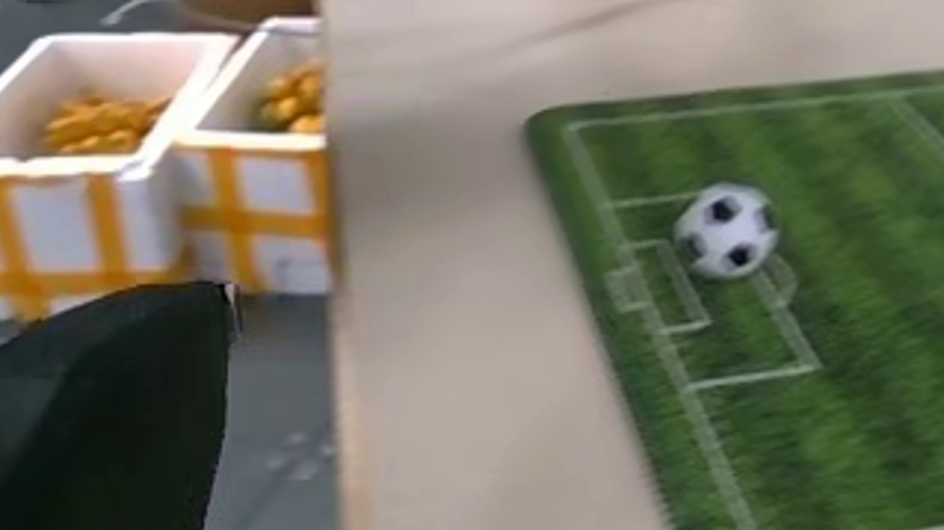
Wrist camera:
What's the distance to the soccer ball from the camera position?
0.278 meters.
What width must the gripper clear to close on the soccer ball?
0.024 meters.
